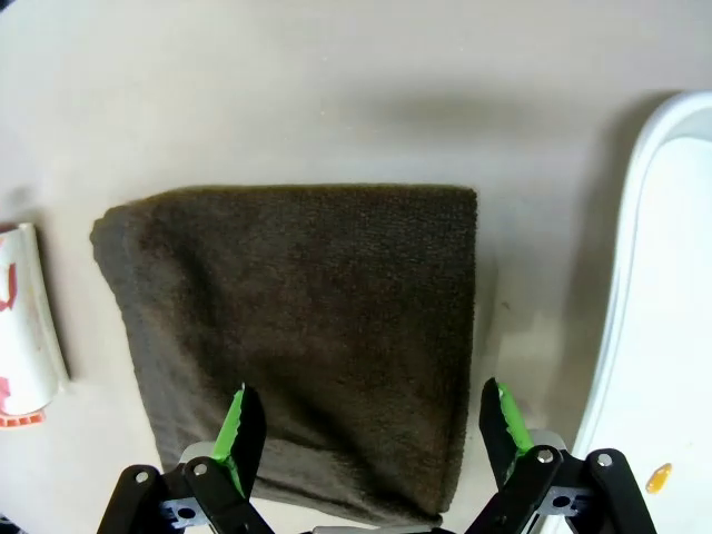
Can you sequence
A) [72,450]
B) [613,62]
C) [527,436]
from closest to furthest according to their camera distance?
[527,436] < [613,62] < [72,450]

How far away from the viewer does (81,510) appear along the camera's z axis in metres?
0.271

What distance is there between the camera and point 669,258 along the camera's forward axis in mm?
129

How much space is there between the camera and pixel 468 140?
0.138 meters

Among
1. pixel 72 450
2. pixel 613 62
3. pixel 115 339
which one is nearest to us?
pixel 613 62

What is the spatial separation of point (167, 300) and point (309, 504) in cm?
12.2

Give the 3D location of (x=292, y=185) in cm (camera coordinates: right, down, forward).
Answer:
(-2.4, -3.4, 15.4)

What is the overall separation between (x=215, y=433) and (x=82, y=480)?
0.202m

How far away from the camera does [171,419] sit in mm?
186

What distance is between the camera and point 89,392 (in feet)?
0.706

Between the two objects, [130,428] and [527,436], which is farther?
[130,428]

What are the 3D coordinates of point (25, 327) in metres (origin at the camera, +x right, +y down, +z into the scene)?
(-0.183, 0.030, 0.171)

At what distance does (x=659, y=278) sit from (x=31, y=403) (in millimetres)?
319

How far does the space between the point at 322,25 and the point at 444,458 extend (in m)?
0.185

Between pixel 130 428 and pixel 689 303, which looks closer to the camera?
pixel 689 303

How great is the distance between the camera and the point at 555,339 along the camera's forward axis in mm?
149

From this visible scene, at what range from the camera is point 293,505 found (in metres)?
0.201

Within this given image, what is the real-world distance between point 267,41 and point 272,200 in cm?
6.7

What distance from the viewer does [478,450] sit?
168mm

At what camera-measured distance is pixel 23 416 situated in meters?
0.176

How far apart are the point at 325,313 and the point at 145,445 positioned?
0.163 meters

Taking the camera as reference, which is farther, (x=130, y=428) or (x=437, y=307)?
(x=130, y=428)

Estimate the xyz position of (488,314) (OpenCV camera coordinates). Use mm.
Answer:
(52, 16, 153)
